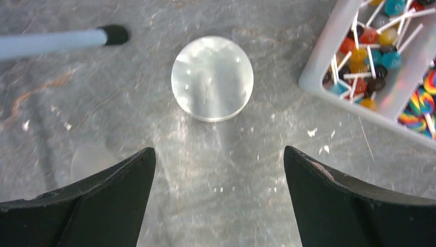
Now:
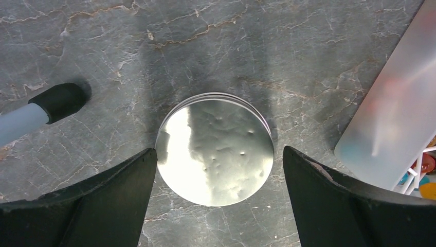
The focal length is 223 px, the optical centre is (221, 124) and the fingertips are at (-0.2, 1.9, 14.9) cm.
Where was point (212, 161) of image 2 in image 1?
[210, 82]
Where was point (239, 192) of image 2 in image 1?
[229, 108]
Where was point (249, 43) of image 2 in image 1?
[237, 4]
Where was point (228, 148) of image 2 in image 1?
[221, 72]
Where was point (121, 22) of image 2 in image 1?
out of view
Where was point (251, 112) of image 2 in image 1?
[238, 48]
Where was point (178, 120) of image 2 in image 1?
[188, 51]
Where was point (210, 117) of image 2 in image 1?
[209, 49]
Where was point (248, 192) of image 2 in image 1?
[235, 108]
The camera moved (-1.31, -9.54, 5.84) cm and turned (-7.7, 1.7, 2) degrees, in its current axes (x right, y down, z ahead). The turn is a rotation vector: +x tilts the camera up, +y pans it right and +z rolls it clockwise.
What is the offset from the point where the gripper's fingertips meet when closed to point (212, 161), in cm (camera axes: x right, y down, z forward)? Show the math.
In image 1: (210, 82)
Lens distortion: small
Corrected for the turn = (210, 82) rotated by (7.7, -1.7, -2) degrees = (201, 50)
Parallax in y = 50 - 161 = -111 px
Pixels from centre = 50 - 124 = -74 px
Depth = (focal length · move down - pixels from centre · move ahead) / parallax = (223 · (-9.54) - (-74) · 5.84) / (-111) = (-2127.42 - (-432.16)) / (-111) = -1695.26 / (-111) = 15.3 cm
Right of the camera = (x - centre x) · depth / focal length = (212 - 221) · 15.3 / 223 = -0.6 cm
Down from the camera = (y - centre y) · depth / focal length = (161 - 124) · 15.3 / 223 = 2.5 cm
Offset = (right, down, depth) - fingertips = (-0.6, 2.5, 15.3) - (-0.2, 1.9, 14.9) = (-0.4, 0.6, 0.4) cm
Between the fingers? yes
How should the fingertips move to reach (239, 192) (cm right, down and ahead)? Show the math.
In image 1: (229, 108)
Lens distortion: small
Corrected for the turn = (229, 108) rotated by (7.7, -1.7, -2) degrees = (221, 77)
Parallax in y = 77 - 192 = -115 px
Pixels from centre = 77 - 124 = -47 px
Depth = (focal length · move down - pixels from centre · move ahead) / parallax = (223 · (-9.54) - (-47) · 5.84) / (-115) = (-2127.42 - (-274.48)) / (-115) = -1852.94 / (-115) = 16.1 cm
Right of the camera = (x - centre x) · depth / focal length = (239 - 221) · 16.1 / 223 = 1.3 cm
Down from the camera = (y - centre y) · depth / focal length = (192 - 124) · 16.1 / 223 = 4.9 cm
Offset = (right, down, depth) - fingertips = (1.3, 4.9, 16.1) - (-0.2, 1.9, 14.9) = (1.5, 3.0, 1.2) cm
Between the fingers? no
